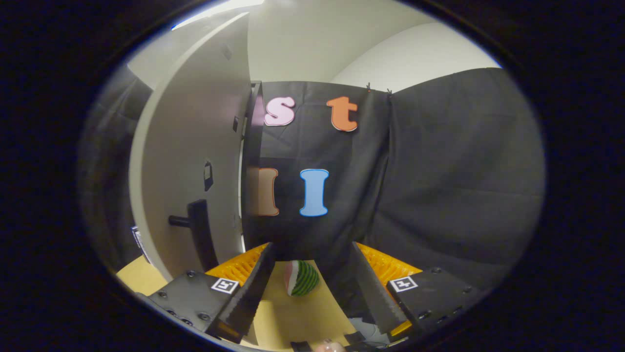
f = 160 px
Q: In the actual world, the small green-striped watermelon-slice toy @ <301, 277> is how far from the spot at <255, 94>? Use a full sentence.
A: From the small green-striped watermelon-slice toy @ <301, 277> to the spot at <255, 94> it is 855 mm.
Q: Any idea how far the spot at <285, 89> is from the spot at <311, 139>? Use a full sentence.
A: Measured in 3D, the distance from the spot at <285, 89> to the spot at <311, 139> is 426 mm.
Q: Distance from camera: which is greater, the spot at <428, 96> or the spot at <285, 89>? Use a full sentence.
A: In this photo, of the spot at <428, 96> and the spot at <285, 89>, the more distant one is the spot at <285, 89>.
